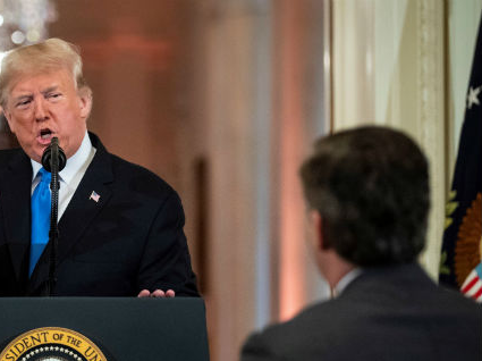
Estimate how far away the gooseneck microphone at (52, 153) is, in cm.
503.1
